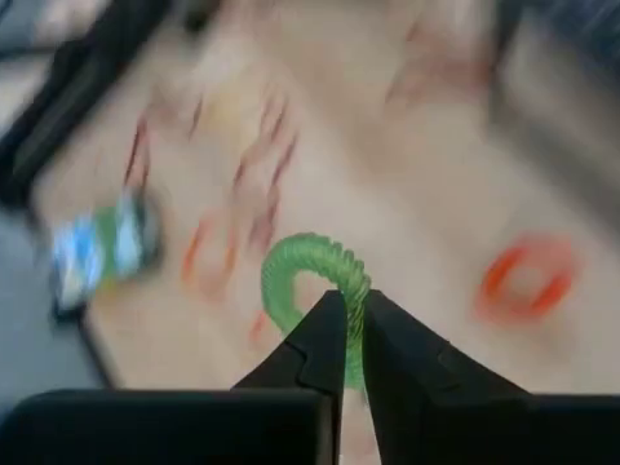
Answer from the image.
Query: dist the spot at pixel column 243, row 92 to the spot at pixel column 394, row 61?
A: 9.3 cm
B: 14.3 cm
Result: B
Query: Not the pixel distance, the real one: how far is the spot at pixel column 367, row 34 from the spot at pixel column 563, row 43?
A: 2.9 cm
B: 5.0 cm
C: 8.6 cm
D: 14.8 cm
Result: D
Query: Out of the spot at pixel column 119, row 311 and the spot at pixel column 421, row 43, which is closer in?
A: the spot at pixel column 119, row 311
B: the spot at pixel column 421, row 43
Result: B
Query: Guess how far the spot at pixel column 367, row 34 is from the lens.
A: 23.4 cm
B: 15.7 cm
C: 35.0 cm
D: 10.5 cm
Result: C
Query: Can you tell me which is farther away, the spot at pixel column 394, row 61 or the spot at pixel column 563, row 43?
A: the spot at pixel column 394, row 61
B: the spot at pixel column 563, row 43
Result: A
